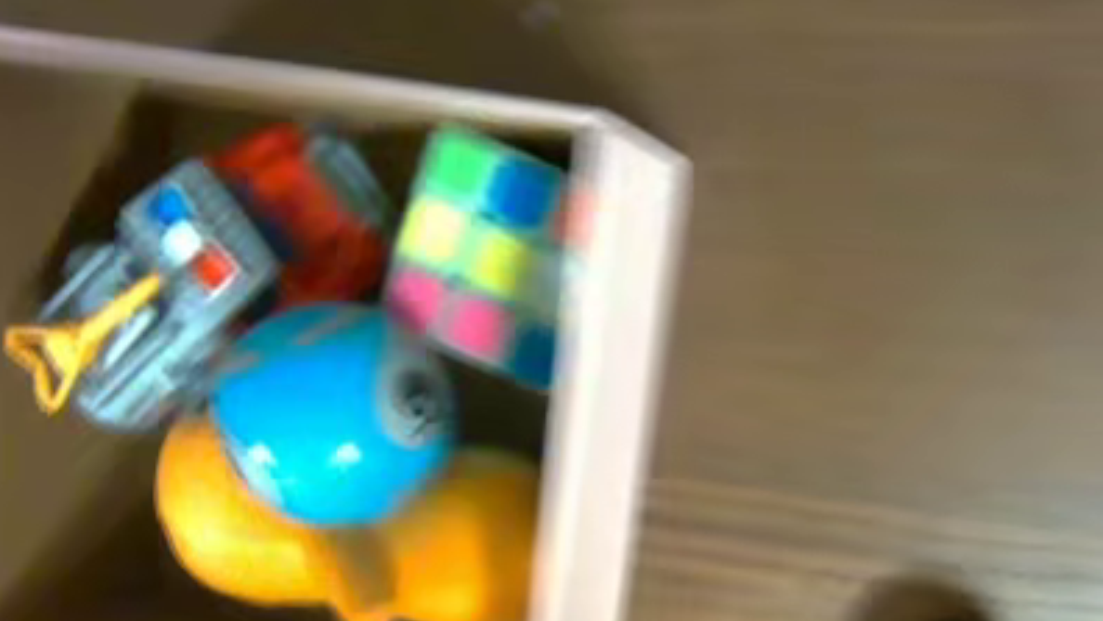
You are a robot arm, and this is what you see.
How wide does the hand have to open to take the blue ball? About 5.8 centimeters.
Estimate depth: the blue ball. About 23.1 centimeters.
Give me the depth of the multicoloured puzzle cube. About 24.8 centimeters.
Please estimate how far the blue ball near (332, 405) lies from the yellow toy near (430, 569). About 5.5 centimeters.
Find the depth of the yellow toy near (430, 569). About 25.5 centimeters.
